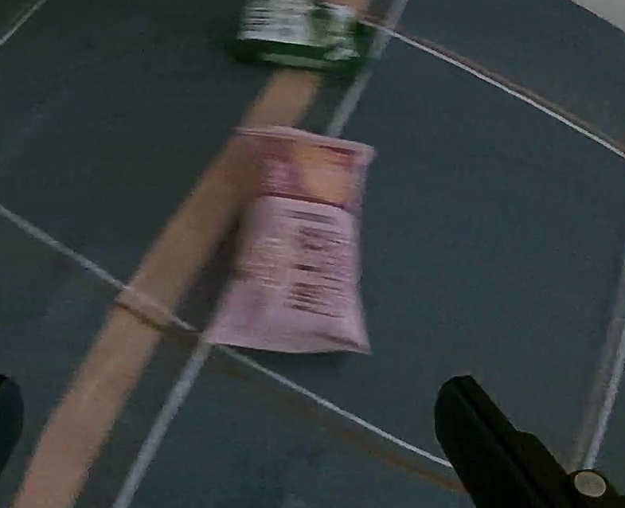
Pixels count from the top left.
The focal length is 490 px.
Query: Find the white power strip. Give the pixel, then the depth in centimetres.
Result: not in view
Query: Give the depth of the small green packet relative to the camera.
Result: 26 centimeters
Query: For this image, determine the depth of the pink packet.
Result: 20 centimeters
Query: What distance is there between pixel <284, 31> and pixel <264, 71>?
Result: 3 centimeters
